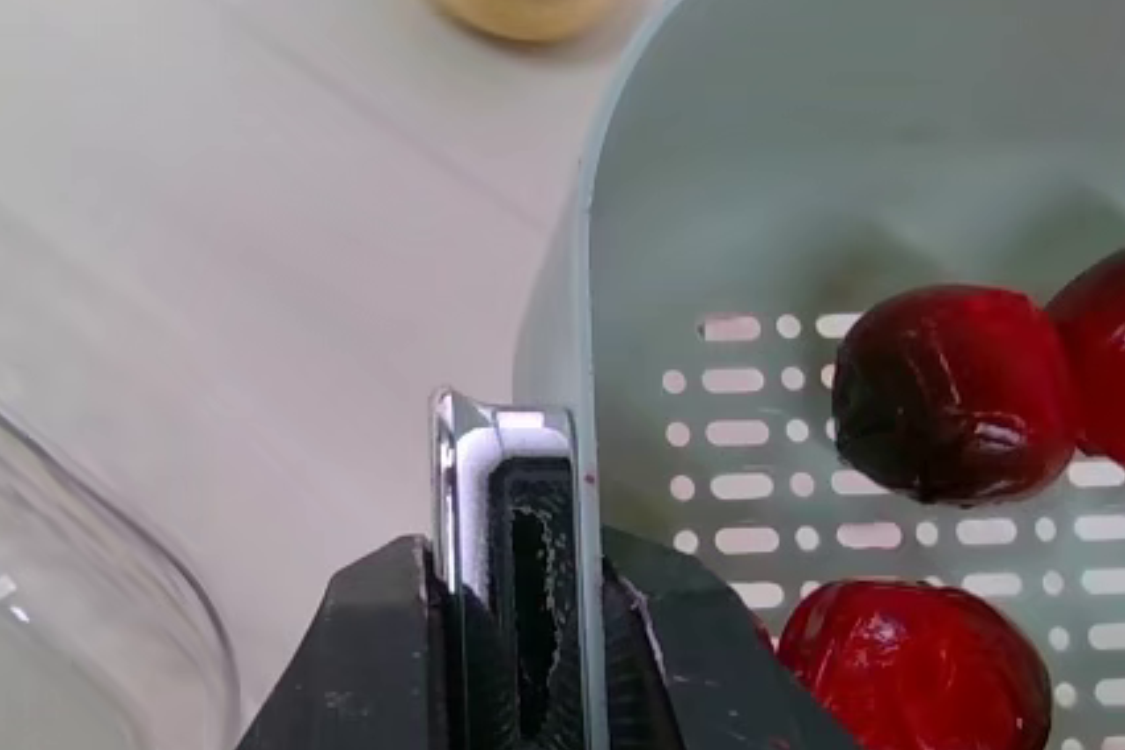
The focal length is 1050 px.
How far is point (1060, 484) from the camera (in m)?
0.137
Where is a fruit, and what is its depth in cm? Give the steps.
Location: (952, 381)
Endpoints: (955, 286), (955, 503)
Size in pixels = 503 - 286 = 217 px
Real size ~ 2.5 cm
Depth = focal length * real size / size in pixels = 1050 * 2.5 / 217 = 12.1 cm
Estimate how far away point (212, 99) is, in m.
0.321
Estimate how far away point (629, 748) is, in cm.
7.0
